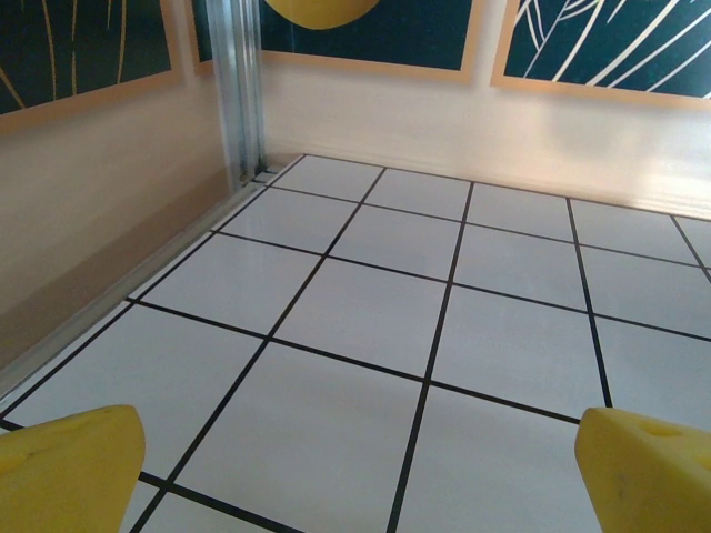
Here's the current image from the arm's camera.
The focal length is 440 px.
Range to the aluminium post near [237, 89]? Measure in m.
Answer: Roughly 0.483 m.
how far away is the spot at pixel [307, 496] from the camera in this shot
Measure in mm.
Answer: Somewhere near 194 mm.
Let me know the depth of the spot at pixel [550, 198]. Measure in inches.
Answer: Its depth is about 18.2 in.
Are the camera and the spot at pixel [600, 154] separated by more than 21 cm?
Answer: yep
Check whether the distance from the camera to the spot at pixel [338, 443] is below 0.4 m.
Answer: yep
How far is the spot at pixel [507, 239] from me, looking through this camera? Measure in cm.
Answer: Close to 38.9 cm.
